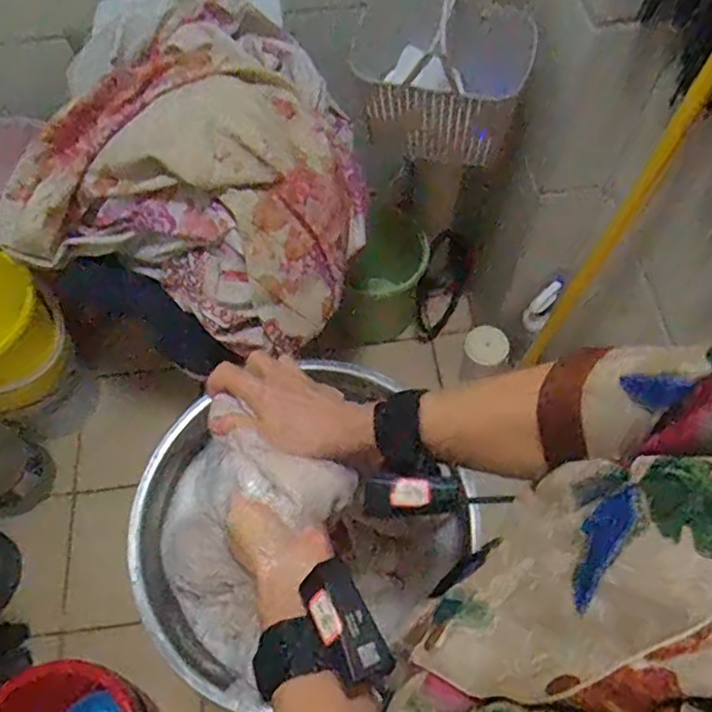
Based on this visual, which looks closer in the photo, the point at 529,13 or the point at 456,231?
the point at 529,13

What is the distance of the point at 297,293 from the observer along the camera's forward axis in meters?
0.924

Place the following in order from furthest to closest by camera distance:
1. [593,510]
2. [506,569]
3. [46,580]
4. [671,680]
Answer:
[46,580] → [506,569] → [593,510] → [671,680]

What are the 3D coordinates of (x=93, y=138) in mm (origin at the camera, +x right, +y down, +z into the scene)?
(-437, -362, 996)

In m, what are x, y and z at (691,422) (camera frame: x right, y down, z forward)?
(0.169, 0.034, 0.302)

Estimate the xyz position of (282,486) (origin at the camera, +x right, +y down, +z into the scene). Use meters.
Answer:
(-0.055, 0.099, 0.454)

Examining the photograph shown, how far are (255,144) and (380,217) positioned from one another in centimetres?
60.5

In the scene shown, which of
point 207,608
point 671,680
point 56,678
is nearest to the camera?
point 671,680

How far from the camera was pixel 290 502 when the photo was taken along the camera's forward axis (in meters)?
0.452

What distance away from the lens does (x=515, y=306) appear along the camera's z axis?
148.5 centimetres

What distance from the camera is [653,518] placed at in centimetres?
25.1

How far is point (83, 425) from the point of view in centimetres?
152.6

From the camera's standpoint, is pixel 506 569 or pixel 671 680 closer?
pixel 671 680

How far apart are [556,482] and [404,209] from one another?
43.96 inches

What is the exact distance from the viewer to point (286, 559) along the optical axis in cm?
42.2

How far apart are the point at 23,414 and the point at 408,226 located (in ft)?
3.285

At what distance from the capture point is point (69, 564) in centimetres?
147.7

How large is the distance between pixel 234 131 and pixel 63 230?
1.162ft

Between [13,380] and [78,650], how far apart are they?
61.2 centimetres

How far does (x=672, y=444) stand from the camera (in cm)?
30.8

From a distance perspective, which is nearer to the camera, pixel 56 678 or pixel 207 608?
pixel 207 608

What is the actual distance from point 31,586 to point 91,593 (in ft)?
0.469

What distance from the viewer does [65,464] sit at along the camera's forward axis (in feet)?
4.952
